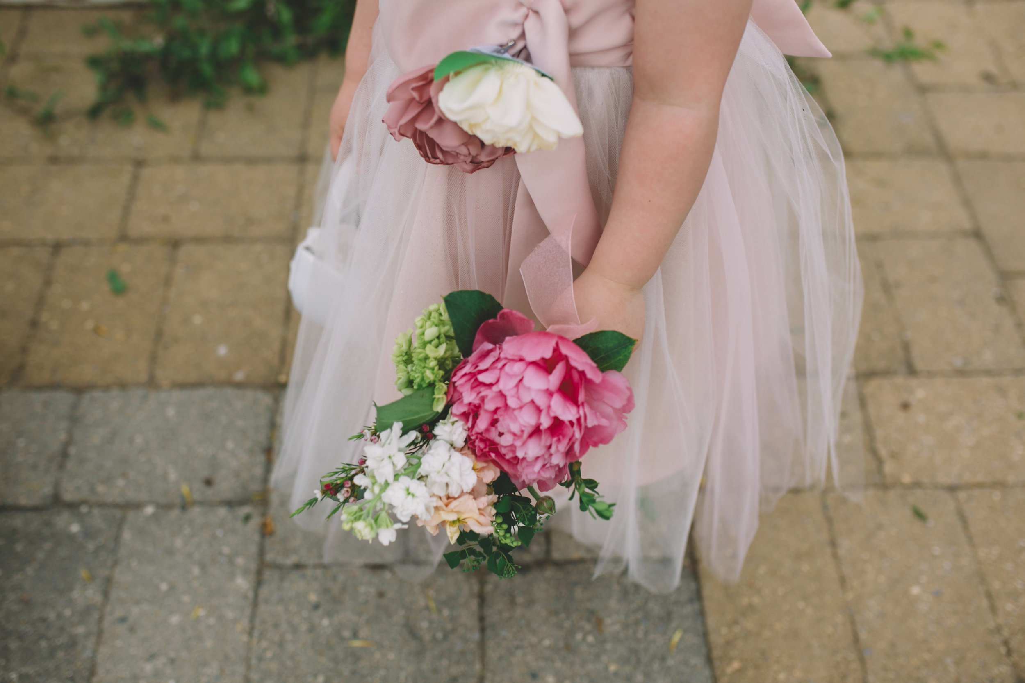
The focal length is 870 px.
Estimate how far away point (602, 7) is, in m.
0.550
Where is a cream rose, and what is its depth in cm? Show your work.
Position in the image: (509, 107)
Endpoints: (442, 88), (582, 126)
Apparent span = sqrt((582 - 442)**2 + (126 - 88)**2) = 145 px
Real span ~ 8.1 cm
Distance = focal length * real span / apparent span = 870 * 8.1 / 145 = 48.6 cm
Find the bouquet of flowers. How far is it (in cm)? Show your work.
Position in the image: (483, 432)
Endpoints: (345, 527), (621, 334)
Apparent span = sqrt((621 - 345)**2 + (527 - 334)**2) = 337 px
Real span ~ 20.6 cm
Distance = focal length * real span / apparent span = 870 * 20.6 / 337 = 53.2 cm
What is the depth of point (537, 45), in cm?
54.6
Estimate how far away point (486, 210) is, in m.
0.650
